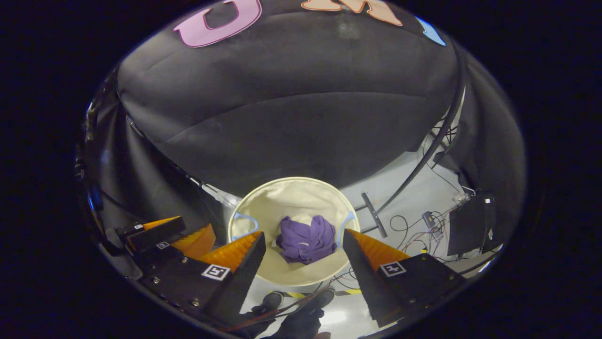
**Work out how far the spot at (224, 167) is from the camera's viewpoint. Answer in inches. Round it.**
approximately 22 inches

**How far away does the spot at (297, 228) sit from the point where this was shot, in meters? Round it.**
approximately 0.58 meters

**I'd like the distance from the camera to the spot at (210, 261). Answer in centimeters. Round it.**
approximately 8 centimeters

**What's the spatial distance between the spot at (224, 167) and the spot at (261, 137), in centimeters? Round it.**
approximately 22 centimeters

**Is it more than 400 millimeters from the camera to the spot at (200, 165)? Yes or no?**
yes

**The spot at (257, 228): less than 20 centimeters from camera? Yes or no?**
no

